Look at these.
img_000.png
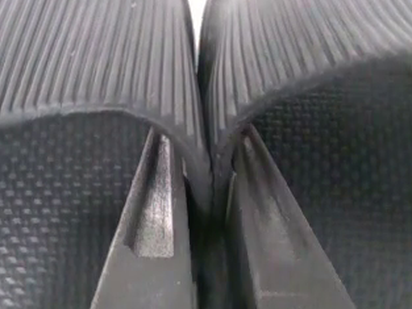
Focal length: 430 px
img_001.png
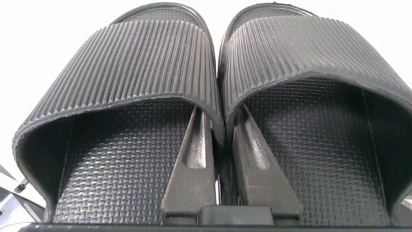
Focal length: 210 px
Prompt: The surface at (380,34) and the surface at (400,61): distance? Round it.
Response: approximately 0.06 m

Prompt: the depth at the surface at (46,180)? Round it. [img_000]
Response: approximately 0.13 m

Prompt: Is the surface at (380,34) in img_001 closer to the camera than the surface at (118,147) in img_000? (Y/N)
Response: N

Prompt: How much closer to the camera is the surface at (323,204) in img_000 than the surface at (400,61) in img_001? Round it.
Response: 0.20 m

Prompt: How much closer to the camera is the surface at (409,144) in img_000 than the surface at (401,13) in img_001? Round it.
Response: 0.22 m

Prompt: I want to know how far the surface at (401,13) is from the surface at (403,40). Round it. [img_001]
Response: approximately 0.06 m

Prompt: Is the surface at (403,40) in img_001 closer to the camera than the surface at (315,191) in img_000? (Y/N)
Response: N

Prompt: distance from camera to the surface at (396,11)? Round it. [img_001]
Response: approximately 0.36 m

